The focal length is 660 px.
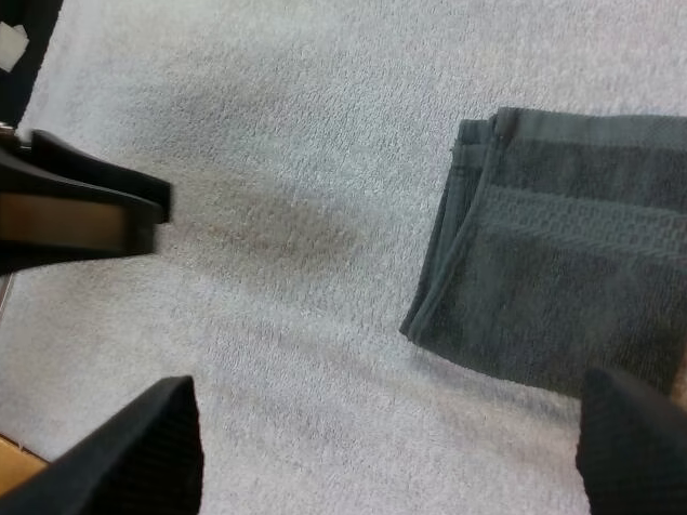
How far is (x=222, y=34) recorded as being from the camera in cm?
56.8

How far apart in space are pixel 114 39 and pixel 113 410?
34.9 centimetres

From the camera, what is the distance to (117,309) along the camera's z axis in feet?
1.79

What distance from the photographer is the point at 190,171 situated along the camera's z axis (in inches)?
21.46

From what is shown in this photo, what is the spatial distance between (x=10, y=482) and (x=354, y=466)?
308 mm

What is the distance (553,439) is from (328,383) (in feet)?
0.48

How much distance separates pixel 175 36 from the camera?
596mm

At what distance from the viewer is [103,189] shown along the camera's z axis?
0.889 feet

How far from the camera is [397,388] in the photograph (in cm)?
41.0

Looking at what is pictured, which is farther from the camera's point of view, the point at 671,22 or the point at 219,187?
the point at 219,187

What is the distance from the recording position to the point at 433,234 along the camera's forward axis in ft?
1.39

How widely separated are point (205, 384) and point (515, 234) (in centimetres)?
24.7

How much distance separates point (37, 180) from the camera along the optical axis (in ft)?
0.82

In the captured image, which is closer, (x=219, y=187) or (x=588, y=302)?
(x=588, y=302)

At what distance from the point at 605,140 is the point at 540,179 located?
4.2cm

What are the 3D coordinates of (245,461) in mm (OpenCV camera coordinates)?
(-67, 139, 451)

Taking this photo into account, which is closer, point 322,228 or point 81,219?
point 81,219

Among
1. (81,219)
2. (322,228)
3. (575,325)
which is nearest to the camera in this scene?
(81,219)

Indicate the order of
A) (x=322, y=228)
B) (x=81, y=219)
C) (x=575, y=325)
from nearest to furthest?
(x=81, y=219), (x=575, y=325), (x=322, y=228)

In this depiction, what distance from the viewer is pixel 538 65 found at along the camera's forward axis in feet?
1.38

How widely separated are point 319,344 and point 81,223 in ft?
0.69

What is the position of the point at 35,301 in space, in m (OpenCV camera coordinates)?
(-0.276, 0.039, 0.597)

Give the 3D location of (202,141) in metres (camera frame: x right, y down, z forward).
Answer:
(-0.116, -0.096, 0.547)
